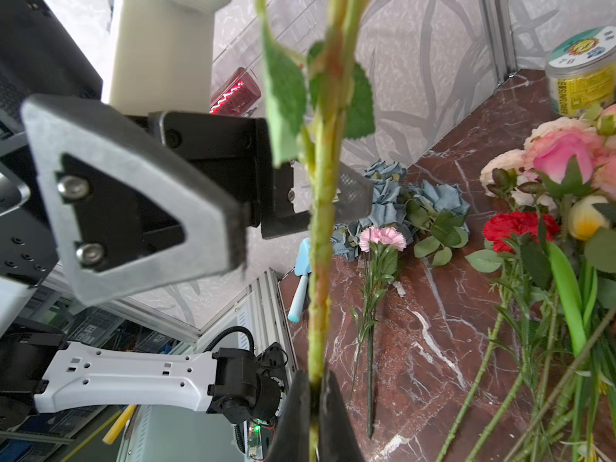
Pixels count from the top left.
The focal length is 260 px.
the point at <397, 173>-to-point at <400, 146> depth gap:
16.3 cm
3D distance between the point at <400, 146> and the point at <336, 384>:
65.0 cm
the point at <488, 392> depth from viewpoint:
30.4 cm
